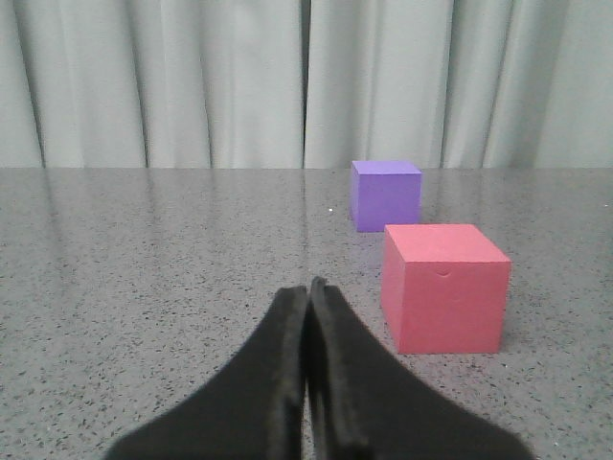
- In a top-to-bottom list of what's in the photo, would the purple cube at (x=386, y=187) be placed ahead of the pink cube at (x=445, y=273)?
- yes
- If a depth image from this camera shows near things brighter, would the pink cube at (x=445, y=273) appear brighter than the purple cube at (x=386, y=187)?
- yes
- Flicking between left and right images of a stereo camera here, which would appear to jump less: the pink cube at (x=445, y=273) or the purple cube at (x=386, y=187)?
- the purple cube
- Would swinging the camera right bring the pink cube at (x=445, y=273) closer to the middle of the image?
- yes
